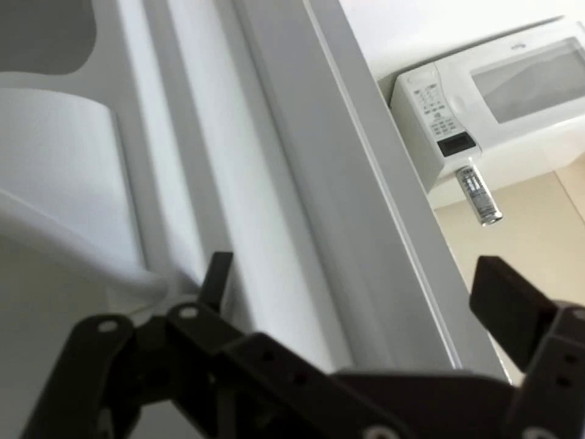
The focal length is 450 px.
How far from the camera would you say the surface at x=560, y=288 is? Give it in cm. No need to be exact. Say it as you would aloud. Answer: One hundred sixty-two centimetres
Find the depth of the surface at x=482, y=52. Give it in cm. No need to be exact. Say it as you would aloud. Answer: One hundred twenty centimetres
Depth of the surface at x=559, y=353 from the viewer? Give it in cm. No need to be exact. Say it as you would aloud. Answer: Ten centimetres
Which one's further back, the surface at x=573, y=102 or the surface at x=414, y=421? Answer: The surface at x=573, y=102
